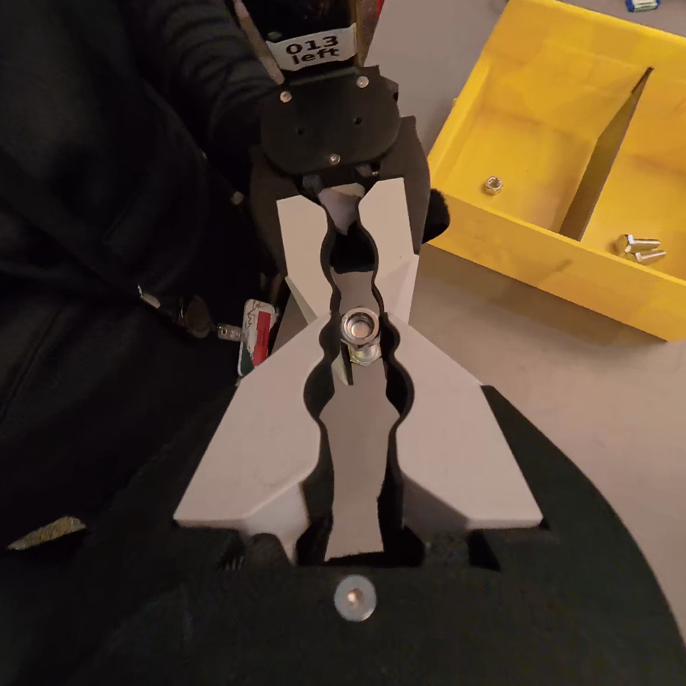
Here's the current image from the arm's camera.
Give me the depth of point column 477, row 467. Use cm.
7

Depth of point column 68, row 140 from the viewer, in cm?
19

Point column 76, row 231 and point column 475, row 166: which is further from the camera?
point column 475, row 166

how far between point column 68, row 140 and point column 103, row 676
Use cm.
23

